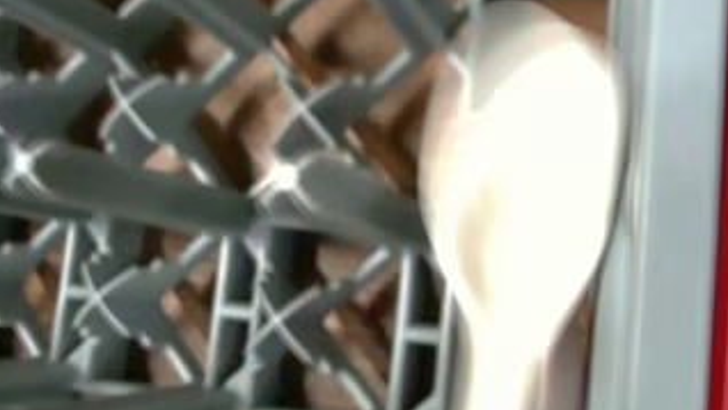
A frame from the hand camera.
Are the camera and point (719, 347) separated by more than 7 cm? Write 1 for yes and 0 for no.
1
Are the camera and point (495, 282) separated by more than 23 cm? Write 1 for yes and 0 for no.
0
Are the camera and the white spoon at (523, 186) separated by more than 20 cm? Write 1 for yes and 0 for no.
0
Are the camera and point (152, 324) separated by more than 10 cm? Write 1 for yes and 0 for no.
1
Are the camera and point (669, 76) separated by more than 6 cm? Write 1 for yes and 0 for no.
1
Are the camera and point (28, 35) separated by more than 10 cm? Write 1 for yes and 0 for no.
1
